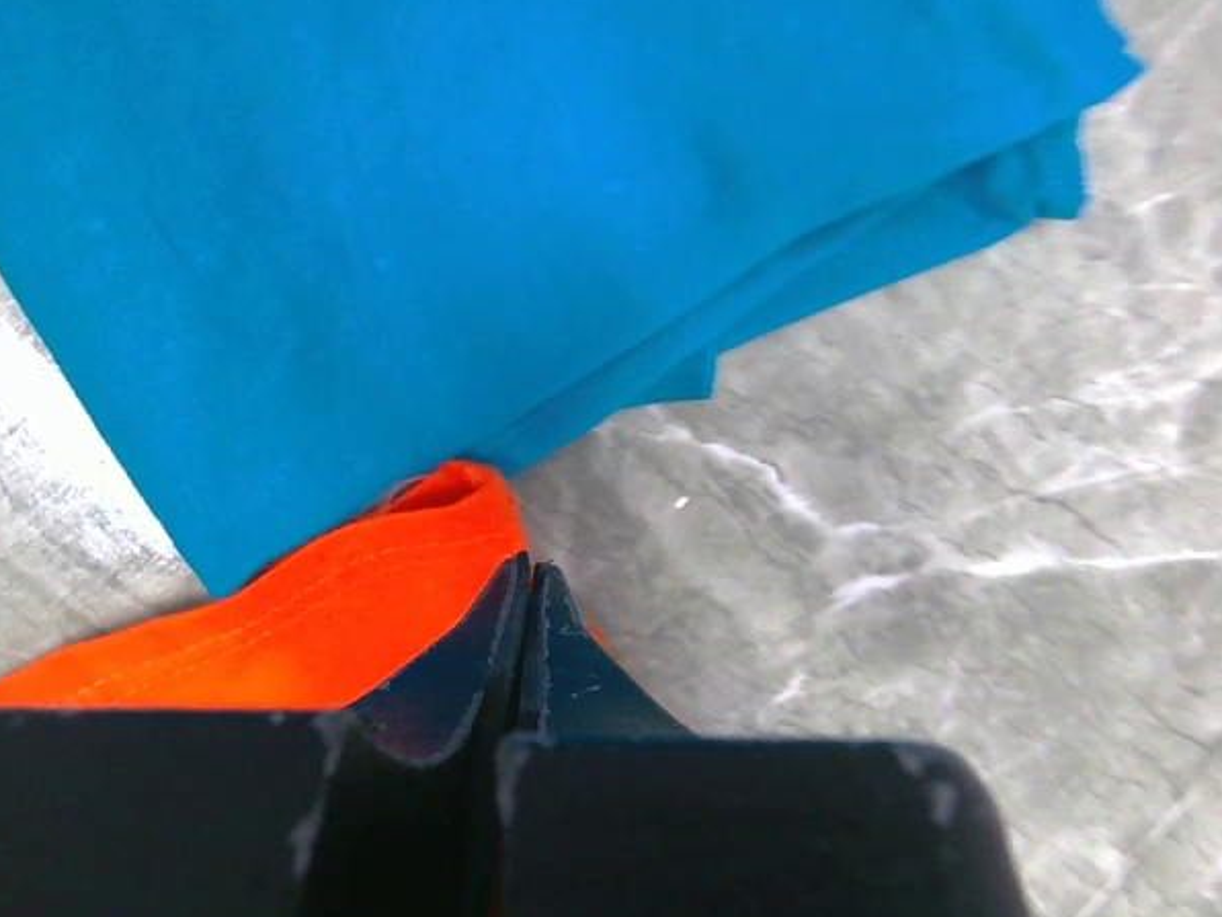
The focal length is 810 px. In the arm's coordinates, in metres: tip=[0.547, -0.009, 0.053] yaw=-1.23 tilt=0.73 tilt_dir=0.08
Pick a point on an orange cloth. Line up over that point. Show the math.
Orange cloth: at (357, 602)
Where the gripper would land: (519, 555)
Gap right in the picture ~ -0.033 m
Gap up in the picture ~ -0.009 m
Picture right, in the arm's axes = (cos(yaw), sin(yaw)) = (cos(-1.23), sin(-1.23)) = (0.334, -0.942)
Picture up, in the arm's axes = (-sin(yaw), cos(yaw)) = (0.942, 0.334)
Move = gap right * picture right + gap up * picture up = -0.033 * (0.334, -0.942) + (-0.009) * (0.942, 0.334) = (-0.019, 0.028) m
Goal = tip + move = (0.547, -0.009) + (-0.019, 0.028) = (0.528, 0.019) m
Distance to move = sqrt((-0.019)**2 + 0.028**2) = 0.034 m
Lined up before moving (within 0.02 m)? 0.034 >= 0.02, so no
